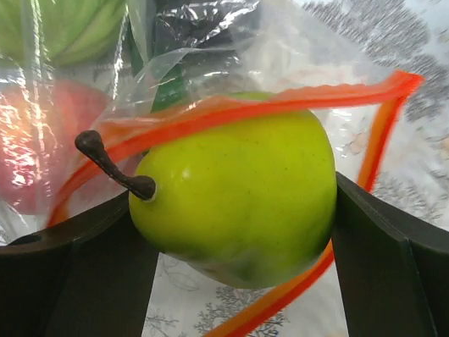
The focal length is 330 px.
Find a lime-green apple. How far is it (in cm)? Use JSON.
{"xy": [237, 205], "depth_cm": 9.2}
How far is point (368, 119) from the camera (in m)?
0.23
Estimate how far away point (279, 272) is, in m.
0.11
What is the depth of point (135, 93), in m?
0.20
